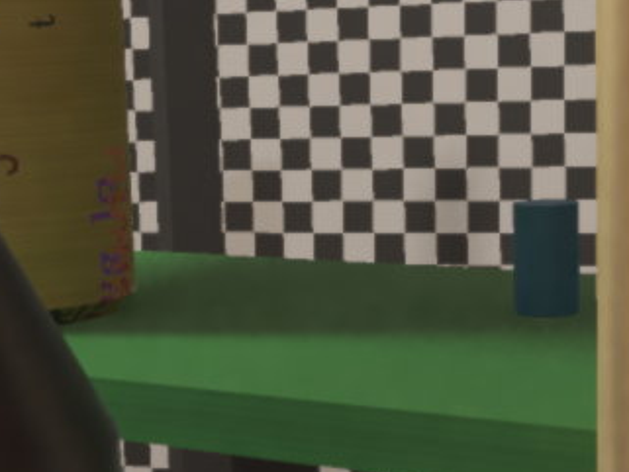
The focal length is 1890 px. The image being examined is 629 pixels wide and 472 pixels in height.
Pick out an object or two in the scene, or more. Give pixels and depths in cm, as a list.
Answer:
- jar (24, 81): 53.9 cm
- cap (547, 257): 54.1 cm

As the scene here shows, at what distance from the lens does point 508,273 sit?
637 millimetres

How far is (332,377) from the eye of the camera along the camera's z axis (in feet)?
1.52

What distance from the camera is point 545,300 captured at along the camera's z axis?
21.35 inches

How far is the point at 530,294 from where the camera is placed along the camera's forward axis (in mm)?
544

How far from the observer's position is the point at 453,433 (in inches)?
16.34

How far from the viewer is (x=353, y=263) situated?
0.68m
